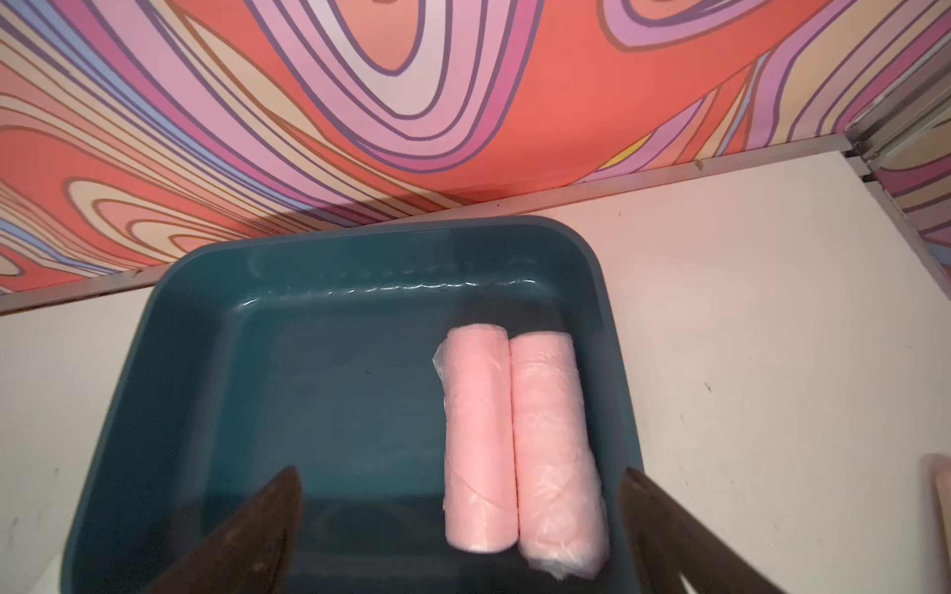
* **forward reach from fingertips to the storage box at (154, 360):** 15.6 cm
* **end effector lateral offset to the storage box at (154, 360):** left by 25.0 cm
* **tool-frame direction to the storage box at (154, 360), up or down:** down
